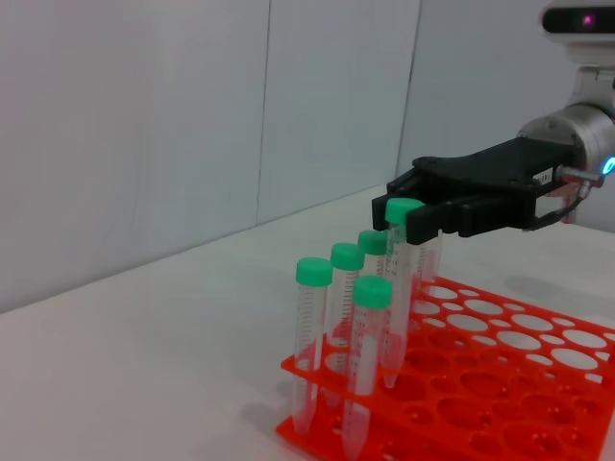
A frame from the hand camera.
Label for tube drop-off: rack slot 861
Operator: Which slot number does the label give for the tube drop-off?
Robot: The label gives rack slot 861.
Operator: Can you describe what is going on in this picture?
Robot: A black robotic gripper is holding a clear tube with a green cap over a red rack that has several similar tubes standing along one side.
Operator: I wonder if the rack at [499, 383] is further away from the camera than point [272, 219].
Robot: no
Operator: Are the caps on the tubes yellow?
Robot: No, they're green
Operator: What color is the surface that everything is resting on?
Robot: White or off-white
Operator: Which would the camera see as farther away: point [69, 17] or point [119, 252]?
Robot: point [119, 252]
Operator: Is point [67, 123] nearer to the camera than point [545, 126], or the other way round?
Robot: point [545, 126]
